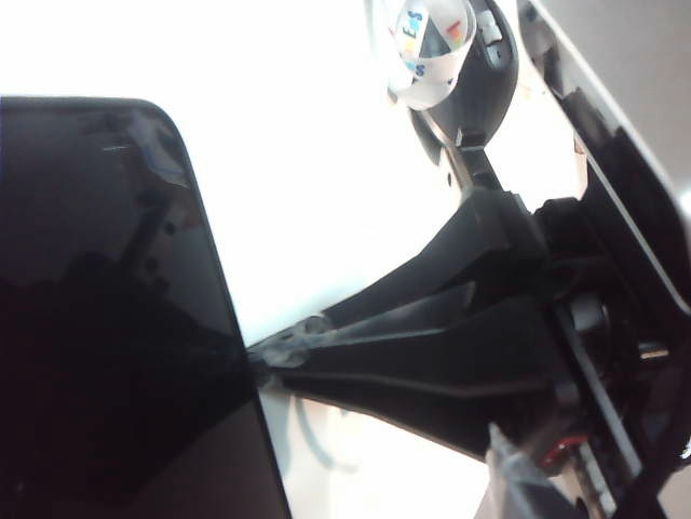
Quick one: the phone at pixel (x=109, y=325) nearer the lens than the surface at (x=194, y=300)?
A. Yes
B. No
A
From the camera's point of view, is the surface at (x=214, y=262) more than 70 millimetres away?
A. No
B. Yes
B
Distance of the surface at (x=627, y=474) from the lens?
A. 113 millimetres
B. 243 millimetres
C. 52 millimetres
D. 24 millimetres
A
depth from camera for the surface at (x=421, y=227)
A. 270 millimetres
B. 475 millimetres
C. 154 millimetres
A
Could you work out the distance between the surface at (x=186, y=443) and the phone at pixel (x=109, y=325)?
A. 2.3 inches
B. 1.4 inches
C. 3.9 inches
B
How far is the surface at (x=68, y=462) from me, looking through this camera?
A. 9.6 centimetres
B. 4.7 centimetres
A
